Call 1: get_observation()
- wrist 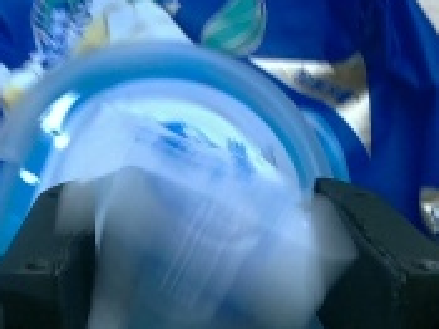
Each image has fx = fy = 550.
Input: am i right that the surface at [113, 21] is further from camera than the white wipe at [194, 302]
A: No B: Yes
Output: B
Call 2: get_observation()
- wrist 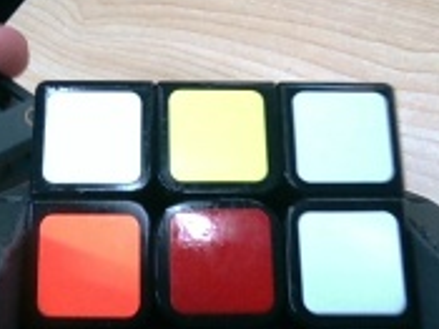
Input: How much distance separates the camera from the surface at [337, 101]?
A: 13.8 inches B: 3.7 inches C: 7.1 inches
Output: B
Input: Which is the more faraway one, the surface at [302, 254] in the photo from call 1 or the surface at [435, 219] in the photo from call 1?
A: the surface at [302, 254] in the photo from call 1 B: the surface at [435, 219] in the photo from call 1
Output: B
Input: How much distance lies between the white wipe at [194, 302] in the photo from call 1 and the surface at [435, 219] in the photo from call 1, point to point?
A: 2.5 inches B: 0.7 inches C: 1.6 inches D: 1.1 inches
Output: A
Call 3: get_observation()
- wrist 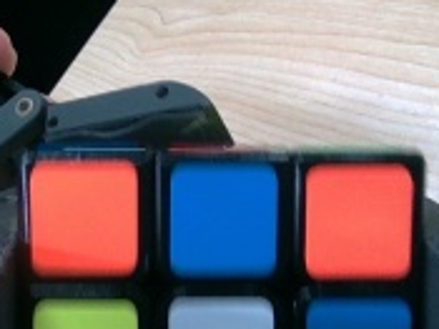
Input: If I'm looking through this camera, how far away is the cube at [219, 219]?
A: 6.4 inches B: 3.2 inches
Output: B
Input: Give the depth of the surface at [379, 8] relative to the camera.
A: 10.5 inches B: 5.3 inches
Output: A
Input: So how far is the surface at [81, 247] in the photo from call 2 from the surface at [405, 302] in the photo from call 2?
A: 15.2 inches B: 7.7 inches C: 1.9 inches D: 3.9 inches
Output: C
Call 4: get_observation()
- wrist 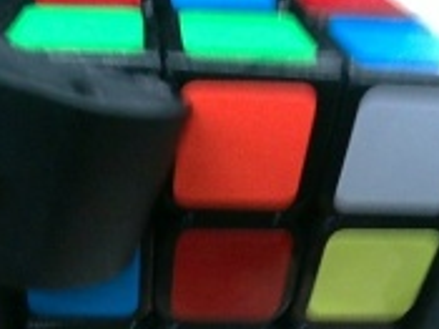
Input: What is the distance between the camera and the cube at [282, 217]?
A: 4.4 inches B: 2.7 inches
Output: B
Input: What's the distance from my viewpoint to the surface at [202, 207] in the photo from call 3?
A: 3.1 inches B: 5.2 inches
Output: A
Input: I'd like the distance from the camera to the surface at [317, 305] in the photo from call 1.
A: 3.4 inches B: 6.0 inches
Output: A
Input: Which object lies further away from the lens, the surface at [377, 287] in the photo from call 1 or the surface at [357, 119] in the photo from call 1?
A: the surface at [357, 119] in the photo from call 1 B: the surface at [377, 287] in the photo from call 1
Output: A
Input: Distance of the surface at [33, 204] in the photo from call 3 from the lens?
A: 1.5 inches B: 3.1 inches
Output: B
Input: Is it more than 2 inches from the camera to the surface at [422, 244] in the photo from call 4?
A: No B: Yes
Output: B
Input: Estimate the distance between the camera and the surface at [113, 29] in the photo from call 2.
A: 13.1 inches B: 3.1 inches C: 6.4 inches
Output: A
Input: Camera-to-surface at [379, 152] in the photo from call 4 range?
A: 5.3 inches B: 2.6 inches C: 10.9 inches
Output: B
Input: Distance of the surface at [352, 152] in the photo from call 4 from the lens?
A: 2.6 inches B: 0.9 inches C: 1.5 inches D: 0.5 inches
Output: A
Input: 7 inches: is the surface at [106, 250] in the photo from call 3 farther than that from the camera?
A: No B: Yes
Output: A
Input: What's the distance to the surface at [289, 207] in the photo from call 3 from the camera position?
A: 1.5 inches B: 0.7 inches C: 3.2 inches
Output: C
